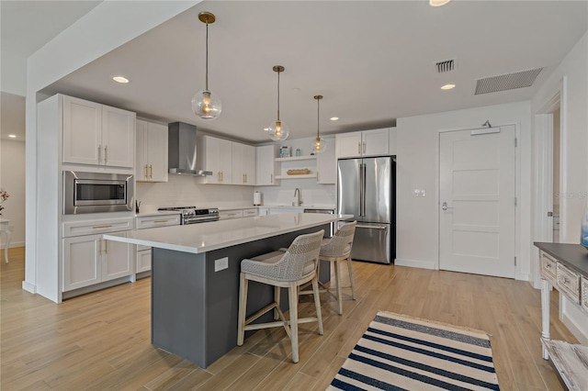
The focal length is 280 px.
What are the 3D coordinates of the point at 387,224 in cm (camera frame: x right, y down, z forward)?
(155, 48, 469)

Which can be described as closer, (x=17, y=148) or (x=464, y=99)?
(x=464, y=99)

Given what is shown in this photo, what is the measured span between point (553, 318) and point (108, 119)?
5.34 m

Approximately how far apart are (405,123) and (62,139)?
4.65 meters

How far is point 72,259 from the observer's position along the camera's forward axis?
3227 mm

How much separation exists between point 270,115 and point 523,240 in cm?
402

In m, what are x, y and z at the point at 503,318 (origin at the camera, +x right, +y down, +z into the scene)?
(2.00, 1.17, 2.70)

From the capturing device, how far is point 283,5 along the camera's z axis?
183 centimetres

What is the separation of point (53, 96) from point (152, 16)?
204 cm

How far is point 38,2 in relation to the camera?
2355 mm

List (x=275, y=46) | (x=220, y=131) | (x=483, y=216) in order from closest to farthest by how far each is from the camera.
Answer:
(x=275, y=46) < (x=483, y=216) < (x=220, y=131)

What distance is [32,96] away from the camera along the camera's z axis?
11.1ft

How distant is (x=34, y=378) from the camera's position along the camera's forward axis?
1.83 m

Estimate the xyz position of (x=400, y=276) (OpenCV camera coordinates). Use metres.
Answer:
(1.51, 1.16, 4.02)

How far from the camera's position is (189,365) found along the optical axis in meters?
1.96

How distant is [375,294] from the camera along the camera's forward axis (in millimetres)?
3332

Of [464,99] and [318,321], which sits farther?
[464,99]

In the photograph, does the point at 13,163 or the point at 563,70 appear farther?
the point at 13,163

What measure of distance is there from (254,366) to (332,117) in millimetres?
3678

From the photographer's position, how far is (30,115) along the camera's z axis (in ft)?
11.3

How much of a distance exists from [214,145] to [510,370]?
5118 mm

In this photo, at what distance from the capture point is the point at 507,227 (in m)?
3.96

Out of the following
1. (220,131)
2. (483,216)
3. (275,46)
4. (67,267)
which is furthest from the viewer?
(220,131)
